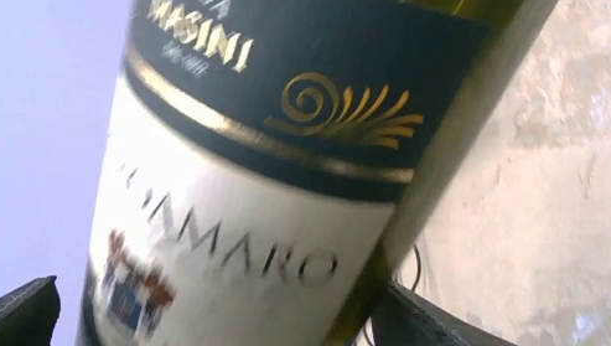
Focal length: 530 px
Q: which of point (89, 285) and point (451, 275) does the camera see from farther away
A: Checking point (89, 285) against point (451, 275), the farther from the camera turns out to be point (451, 275).
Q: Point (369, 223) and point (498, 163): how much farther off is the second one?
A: The additional distance from the camera to point (498, 163), beyond point (369, 223), is 39.5 centimeters.
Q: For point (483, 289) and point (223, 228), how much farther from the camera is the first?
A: In this image, point (483, 289) is behind point (223, 228) by roughly 37.8 centimeters.
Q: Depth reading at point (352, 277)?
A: The distance from the camera to point (352, 277) comes out to 10.3 centimeters.
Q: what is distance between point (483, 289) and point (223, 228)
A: As the crow flies, point (483, 289) to point (223, 228) is 42.2 centimeters.
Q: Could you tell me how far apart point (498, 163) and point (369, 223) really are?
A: As the crow flies, point (498, 163) to point (369, 223) is 42.5 centimeters.
